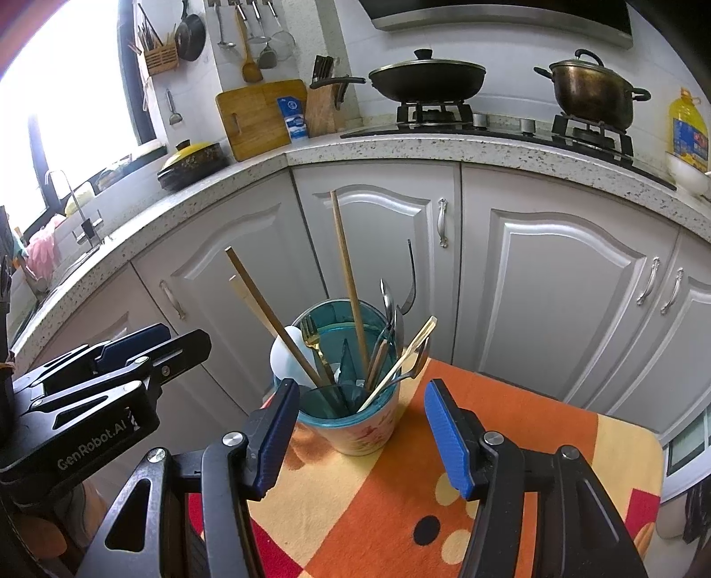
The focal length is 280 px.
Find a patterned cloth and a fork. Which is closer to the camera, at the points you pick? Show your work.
Patterned cloth: pixel (386, 512), depth ~ 23.6 cm
Fork: pixel (309, 334), depth ~ 27.9 cm
Compare the depths: 23.6 < 27.9
Closer: patterned cloth
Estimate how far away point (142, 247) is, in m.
0.397
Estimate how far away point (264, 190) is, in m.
0.609
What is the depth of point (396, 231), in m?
0.601
